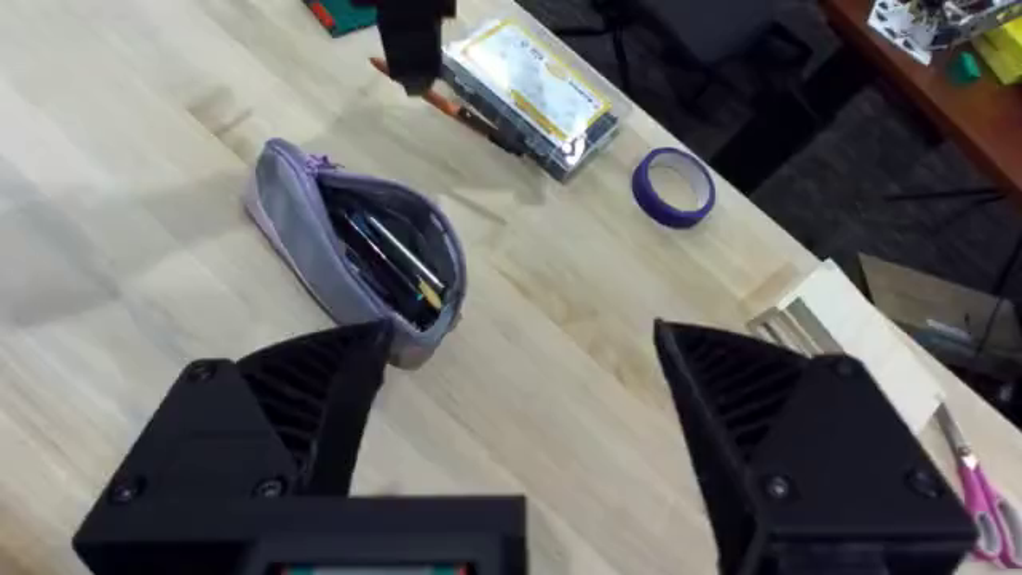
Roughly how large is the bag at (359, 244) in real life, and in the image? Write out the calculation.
True size ≈ 21.0 cm
Opposite edges: (255, 169), (458, 316)
Size in the image = sqrt((458 - 255)^2 + (316 - 169)^2) = 251 px
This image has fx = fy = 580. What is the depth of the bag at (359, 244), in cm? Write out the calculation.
Depth = focal length * true size / size in the image = 580 * 21.0 / 251 = 48.5 cm
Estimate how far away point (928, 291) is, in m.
1.911
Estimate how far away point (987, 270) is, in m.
2.277
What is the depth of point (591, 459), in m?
0.522
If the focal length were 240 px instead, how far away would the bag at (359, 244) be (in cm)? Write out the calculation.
Depth = focal length * true size / size in the image = 240 * 21.0 / 251 = 20.1 cm
